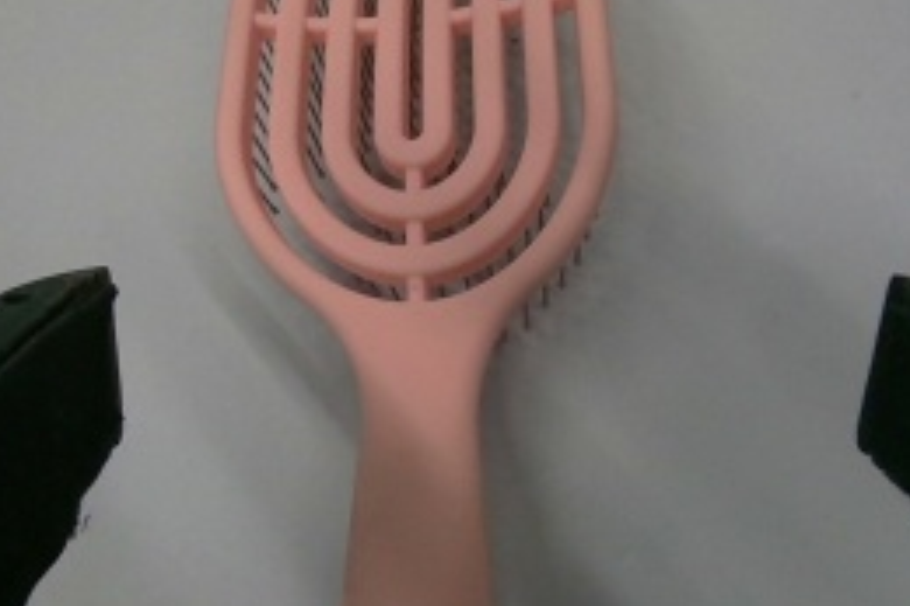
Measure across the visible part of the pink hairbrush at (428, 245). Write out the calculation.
Real size: about 5.6 cm
Endpoints: (253, 245), (579, 245)
Apparent size = 579 - 253 = 326 px
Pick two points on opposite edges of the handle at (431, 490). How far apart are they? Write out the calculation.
Real size: about 2.0 cm
Endpoints: (355, 490), (481, 490)
Apparent size = 481 - 355 = 126 px
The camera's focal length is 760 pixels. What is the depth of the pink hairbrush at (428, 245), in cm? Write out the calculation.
Depth = focal length * real size / apparent size = 760 * 5.6 / 326 = 13.1 cm
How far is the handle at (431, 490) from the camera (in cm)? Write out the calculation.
Depth = focal length * real size / apparent size = 760 * 2.0 / 126 = 12.1 cm
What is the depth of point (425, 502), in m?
0.12
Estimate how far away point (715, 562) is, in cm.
13.4
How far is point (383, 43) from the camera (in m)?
0.14
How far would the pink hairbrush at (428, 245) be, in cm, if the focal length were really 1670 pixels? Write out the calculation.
Depth = focal length * real size / apparent size = 1670 * 5.6 / 326 = 28.7 cm
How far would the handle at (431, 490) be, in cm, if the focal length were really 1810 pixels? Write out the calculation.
Depth = focal length * real size / apparent size = 1810 * 2.0 / 126 = 28.7 cm
